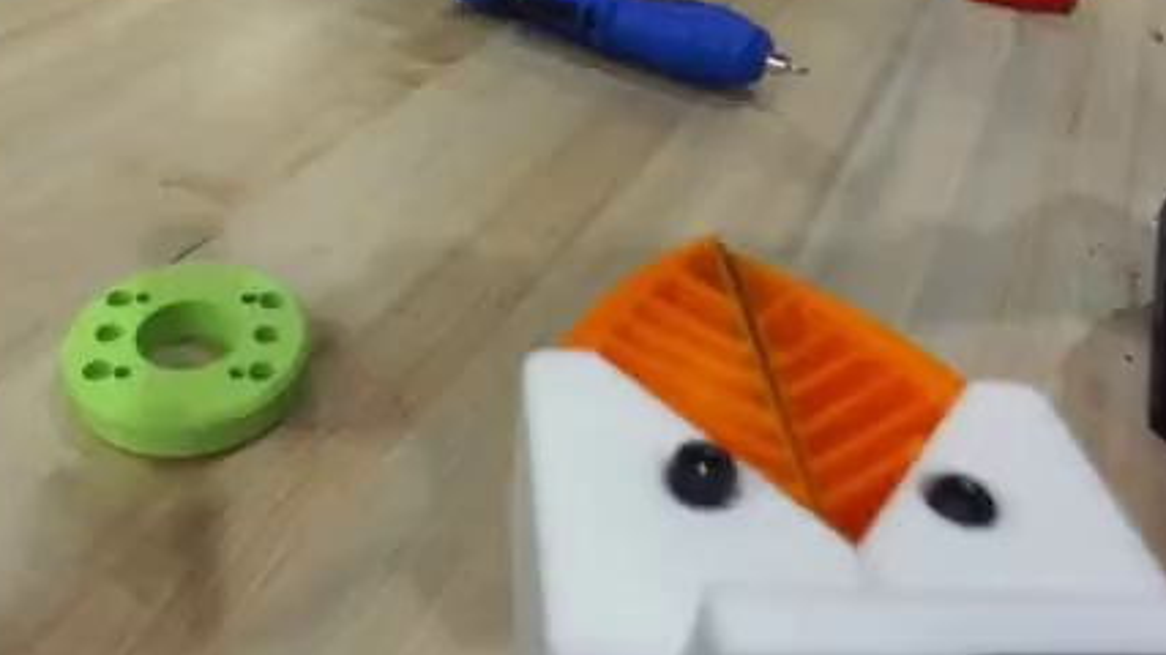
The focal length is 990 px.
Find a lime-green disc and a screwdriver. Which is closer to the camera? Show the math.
Lime-green disc: at (187, 345), depth ~ 39.3 cm
Screwdriver: at (664, 31), depth ~ 58.1 cm
Compare the depths: 39.3 < 58.1
Closer to the camera: lime-green disc
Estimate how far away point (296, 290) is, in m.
0.426
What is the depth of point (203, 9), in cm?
62.4
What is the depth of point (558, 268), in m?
0.453
